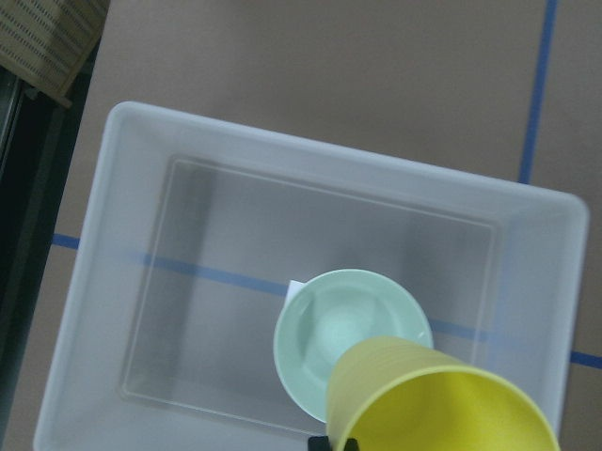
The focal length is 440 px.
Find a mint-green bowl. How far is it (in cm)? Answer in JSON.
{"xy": [343, 307], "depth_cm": 37.8}
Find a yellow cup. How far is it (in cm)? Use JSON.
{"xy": [452, 401], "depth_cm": 21.6}
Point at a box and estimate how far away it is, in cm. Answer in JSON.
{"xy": [212, 211], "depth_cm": 38.6}
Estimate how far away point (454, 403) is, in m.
0.216
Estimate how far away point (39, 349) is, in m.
0.380
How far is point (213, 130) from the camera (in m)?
0.299
